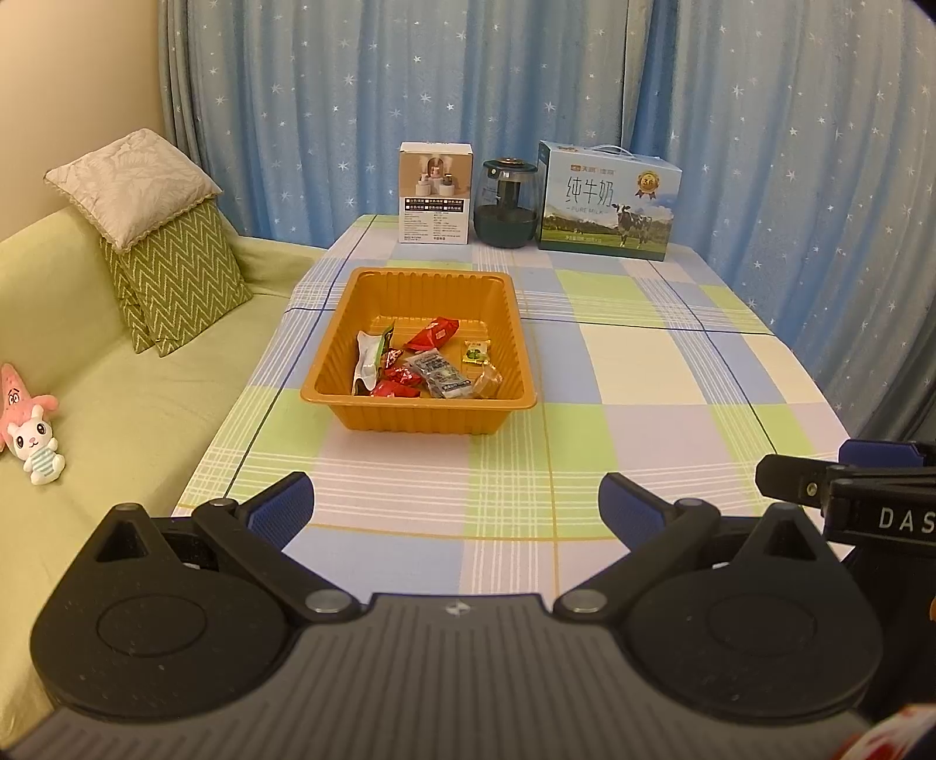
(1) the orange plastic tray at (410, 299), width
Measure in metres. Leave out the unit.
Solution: 0.213
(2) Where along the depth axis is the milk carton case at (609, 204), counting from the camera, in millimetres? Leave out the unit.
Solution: 767
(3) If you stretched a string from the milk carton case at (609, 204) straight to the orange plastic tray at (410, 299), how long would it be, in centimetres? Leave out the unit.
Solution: 45.5
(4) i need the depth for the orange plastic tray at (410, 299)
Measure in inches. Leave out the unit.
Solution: 23.4
